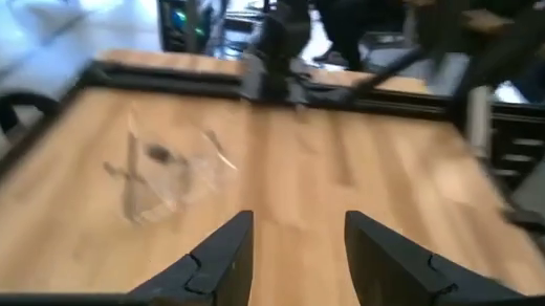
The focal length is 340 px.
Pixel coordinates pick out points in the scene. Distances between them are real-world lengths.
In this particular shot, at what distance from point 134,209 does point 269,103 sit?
1.120ft

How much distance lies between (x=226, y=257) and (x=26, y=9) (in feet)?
13.197

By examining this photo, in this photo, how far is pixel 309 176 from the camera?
1.712 feet

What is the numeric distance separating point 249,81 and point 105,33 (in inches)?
108.66

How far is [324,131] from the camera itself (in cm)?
62.2

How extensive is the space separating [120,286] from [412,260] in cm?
36.3

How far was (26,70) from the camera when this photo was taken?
2306 millimetres

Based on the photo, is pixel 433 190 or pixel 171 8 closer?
pixel 433 190

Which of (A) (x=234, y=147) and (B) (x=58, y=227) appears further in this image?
(A) (x=234, y=147)

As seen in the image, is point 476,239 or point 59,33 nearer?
point 476,239

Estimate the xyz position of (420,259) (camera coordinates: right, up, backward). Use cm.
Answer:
(3.2, -2.3, -7.2)

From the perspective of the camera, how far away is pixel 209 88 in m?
0.669

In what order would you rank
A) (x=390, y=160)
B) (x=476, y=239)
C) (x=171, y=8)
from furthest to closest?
(x=171, y=8), (x=390, y=160), (x=476, y=239)

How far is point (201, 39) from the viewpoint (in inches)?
85.61

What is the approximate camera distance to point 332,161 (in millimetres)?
556

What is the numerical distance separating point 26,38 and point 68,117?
9.096 feet

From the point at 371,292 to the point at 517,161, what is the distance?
2.719ft

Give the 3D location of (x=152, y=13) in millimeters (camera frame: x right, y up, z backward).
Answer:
(-1168, 1359, -3345)

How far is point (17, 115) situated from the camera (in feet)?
1.828

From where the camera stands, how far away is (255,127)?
0.611 metres

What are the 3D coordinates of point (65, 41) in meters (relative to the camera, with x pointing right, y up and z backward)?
(-1.643, 0.884, -2.704)

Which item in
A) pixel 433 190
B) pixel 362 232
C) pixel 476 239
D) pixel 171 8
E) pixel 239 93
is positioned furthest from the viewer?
pixel 171 8

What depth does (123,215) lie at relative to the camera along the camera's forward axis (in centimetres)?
42.8
